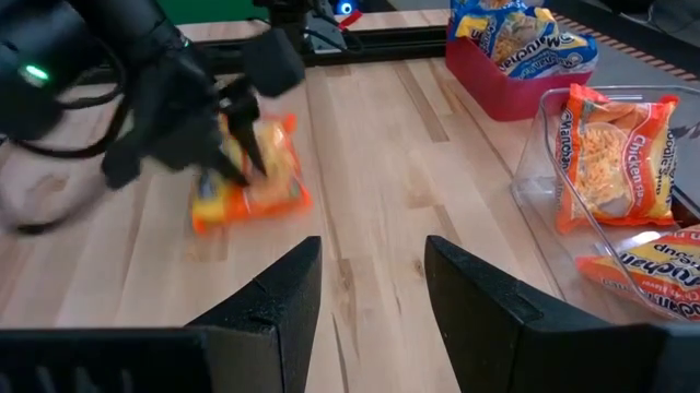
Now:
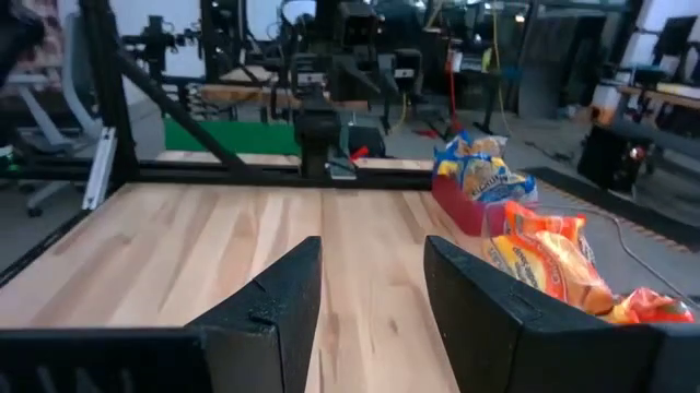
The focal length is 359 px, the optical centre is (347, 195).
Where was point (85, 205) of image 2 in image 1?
out of view
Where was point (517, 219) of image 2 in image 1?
[586, 109]
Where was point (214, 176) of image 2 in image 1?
hidden
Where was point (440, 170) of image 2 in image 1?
[459, 31]
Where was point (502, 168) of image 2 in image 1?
[550, 25]
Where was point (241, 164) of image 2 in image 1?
[186, 43]
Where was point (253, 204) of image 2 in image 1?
hidden
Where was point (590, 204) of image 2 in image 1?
[599, 36]
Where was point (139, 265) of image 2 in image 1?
[84, 219]
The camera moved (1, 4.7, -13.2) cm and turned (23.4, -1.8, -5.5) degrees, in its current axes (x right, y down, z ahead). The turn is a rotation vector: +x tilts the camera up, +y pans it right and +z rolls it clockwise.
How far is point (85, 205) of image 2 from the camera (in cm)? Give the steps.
Match in image 1: out of view, so can't triangulate
Estimated depth ≈ 57.5 cm
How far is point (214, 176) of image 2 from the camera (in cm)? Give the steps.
Match in image 1: hidden, so can't triangulate
Estimated depth ≈ 69.6 cm
